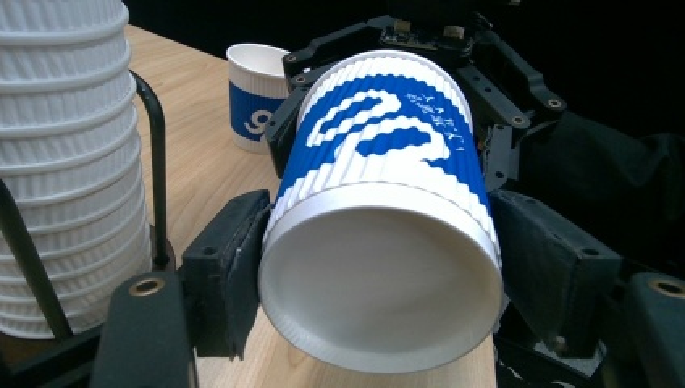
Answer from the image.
**Which sits further from the lens, point (480, 189) or point (28, 345)?**
In this photo, of point (28, 345) and point (480, 189), the more distant one is point (28, 345).

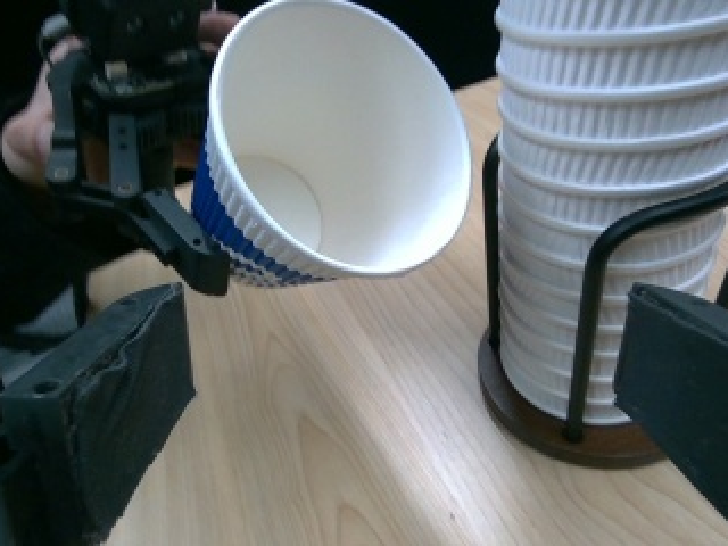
**Which sits further from the lens, point (105, 164) or point (251, 262)?**
In this photo, of point (251, 262) and point (105, 164), the more distant one is point (105, 164).

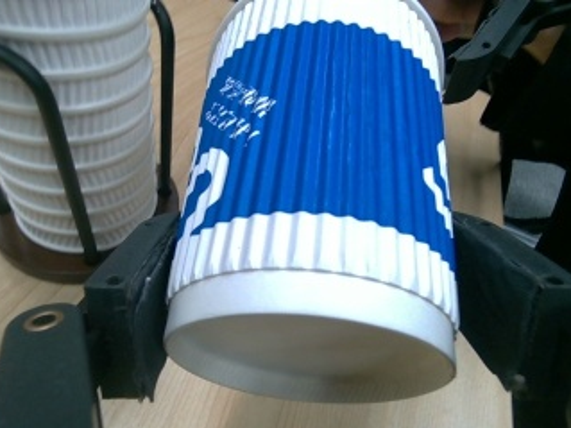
**Which sits further from the lens, point (459, 95) or point (357, 160)?**
In this photo, of point (357, 160) and point (459, 95), the more distant one is point (459, 95).

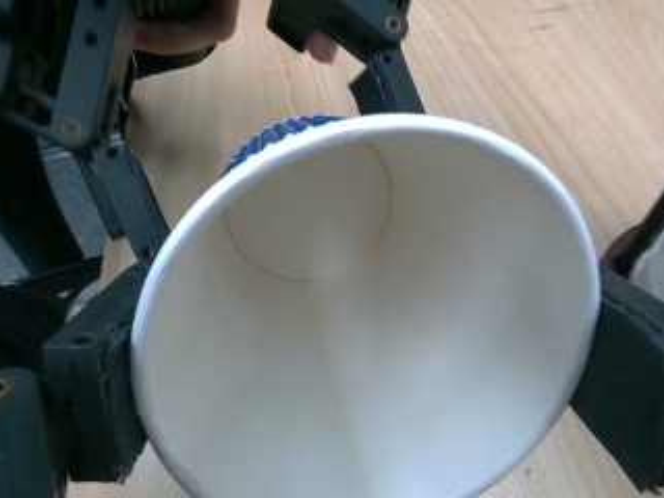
**Which sits further from the lens, point (86, 391) or point (189, 185)?**
In this photo, of point (189, 185) and point (86, 391), the more distant one is point (189, 185).

